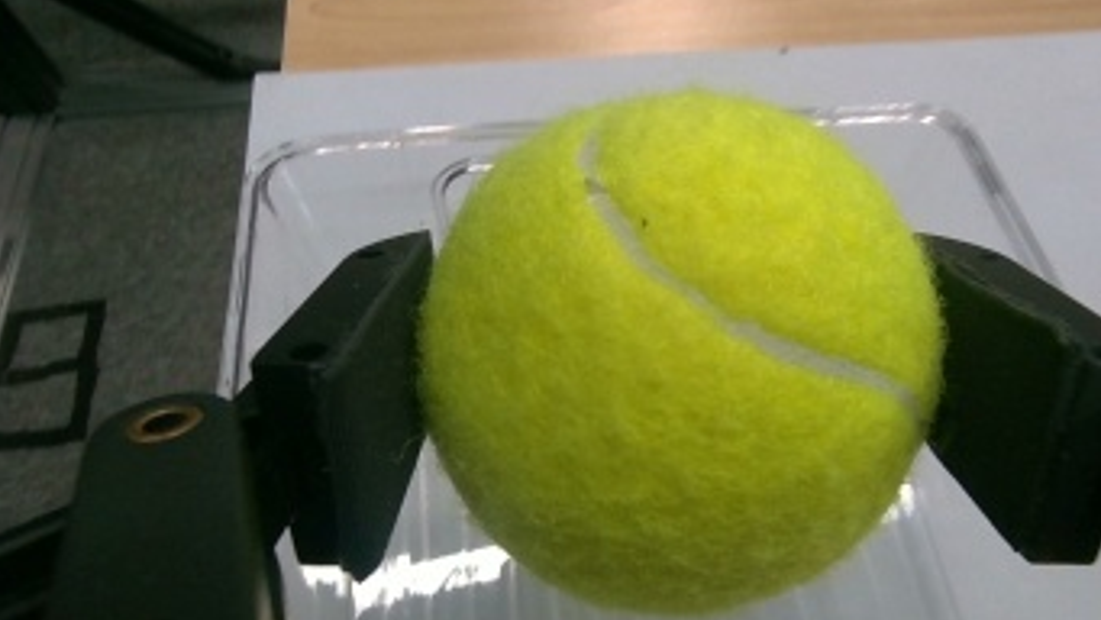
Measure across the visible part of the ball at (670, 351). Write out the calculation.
Physical span ≈ 6.7 cm
Edge pixels: (421, 351), (941, 351)
Span in the image = 941 − 421 = 520 px
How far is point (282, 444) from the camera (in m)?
0.077
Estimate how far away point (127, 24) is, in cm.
103.0
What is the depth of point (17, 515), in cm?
81.3
